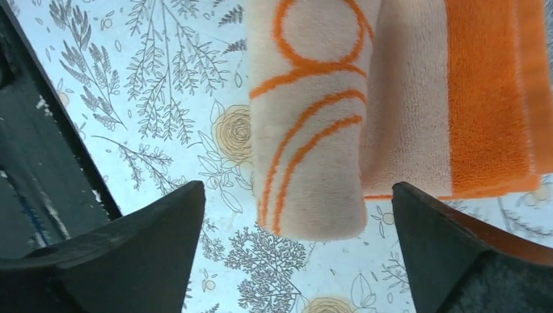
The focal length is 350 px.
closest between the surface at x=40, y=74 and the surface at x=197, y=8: surface at x=197, y=8
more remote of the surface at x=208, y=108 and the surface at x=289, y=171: surface at x=208, y=108
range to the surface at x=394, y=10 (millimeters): 182
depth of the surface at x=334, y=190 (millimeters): 163
